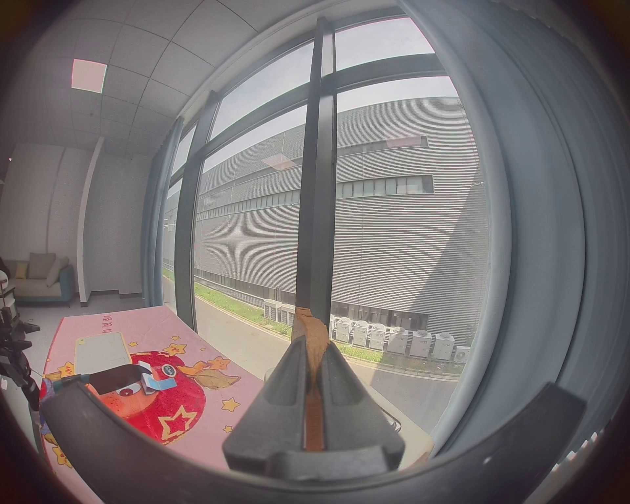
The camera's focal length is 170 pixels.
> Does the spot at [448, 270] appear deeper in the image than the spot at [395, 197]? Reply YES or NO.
NO
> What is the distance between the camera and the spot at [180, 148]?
Roughly 173.0 cm
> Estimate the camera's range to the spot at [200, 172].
Roughly 136.1 cm
